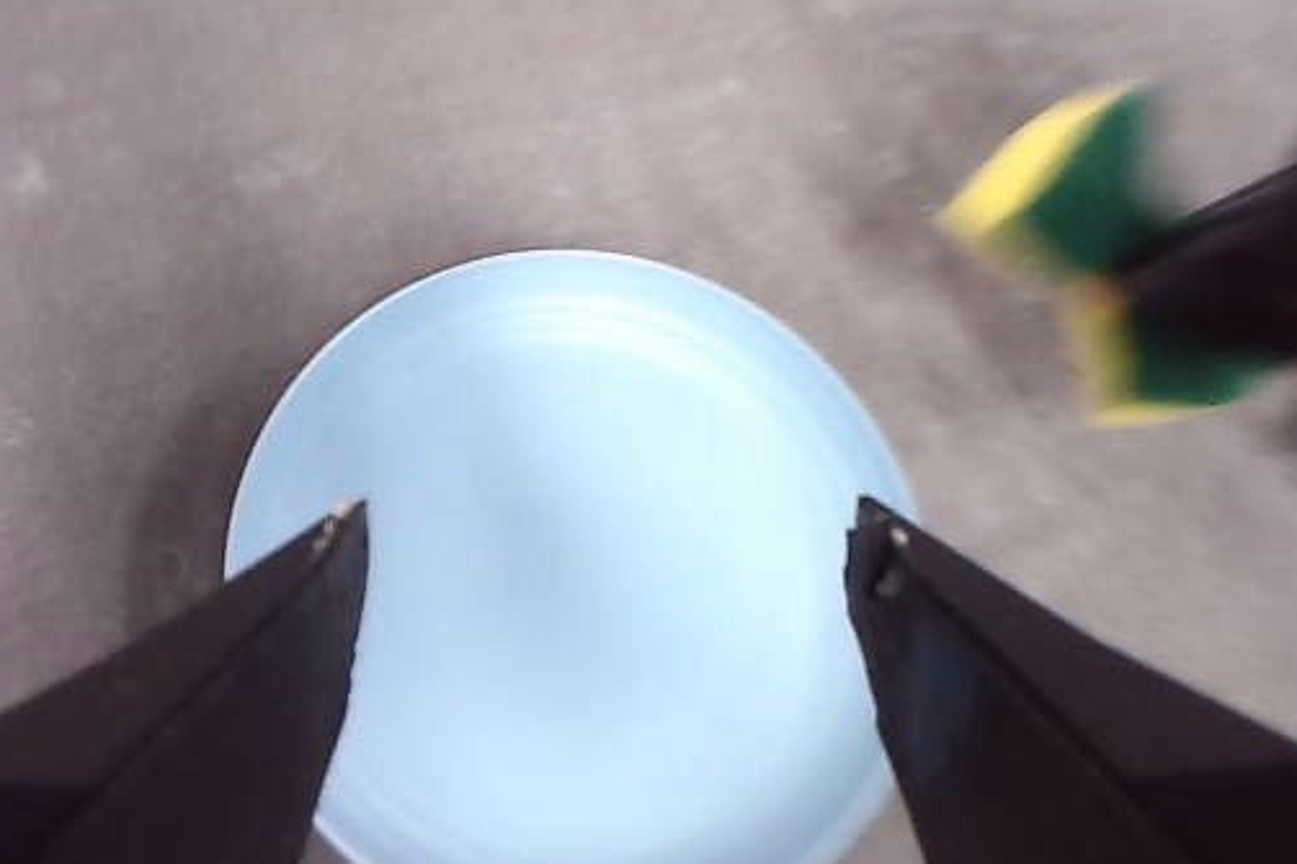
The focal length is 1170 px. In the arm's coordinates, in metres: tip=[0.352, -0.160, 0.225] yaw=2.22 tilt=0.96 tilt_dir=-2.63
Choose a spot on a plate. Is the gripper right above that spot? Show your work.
Plate: pixel (609, 720)
Where the gripper would land: (462, 845)
Error right in the image ≈ 0.040 m
Error up in the image ≈ 0.034 m
Image right, in the arm's axes = (cos(yaw), sin(yaw)) = (cos(2.22), sin(2.22)) = (-0.605, 0.797)
Image up, in the arm's axes = (-sin(yaw), cos(yaw)) = (-0.797, -0.605)
Move = error right × image right + error up × image up = 0.040 × (-0.605, 0.797) + 0.034 × (-0.797, -0.605) = (-0.051, 0.011) m
New position = tip + move = (0.352, -0.160) + (-0.051, 0.011) = (0.301, -0.149) m
Distance to move = √((-0.051)² + 0.011²) = 0.052 m
Lined up (within 0.02 m)? 0.052 ≥ 0.02, so no
